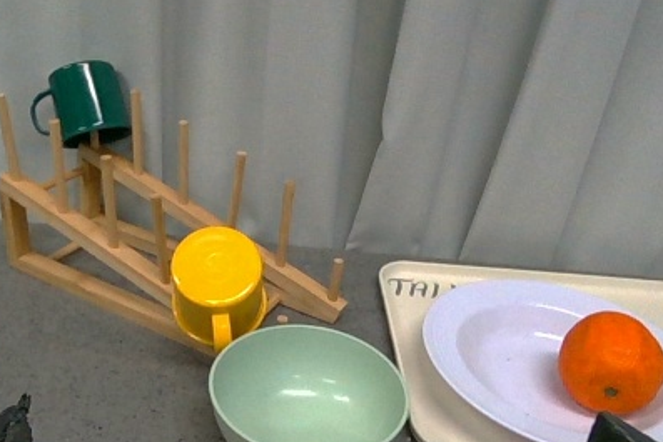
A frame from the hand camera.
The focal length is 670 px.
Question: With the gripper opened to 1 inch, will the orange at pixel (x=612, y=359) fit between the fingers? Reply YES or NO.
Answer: NO.

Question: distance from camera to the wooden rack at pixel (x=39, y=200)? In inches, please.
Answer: 23.7 inches.

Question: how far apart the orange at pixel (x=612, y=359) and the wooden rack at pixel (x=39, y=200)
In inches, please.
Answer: 19.4 inches.

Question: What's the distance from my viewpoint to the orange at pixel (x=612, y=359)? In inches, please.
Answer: 19.6 inches.

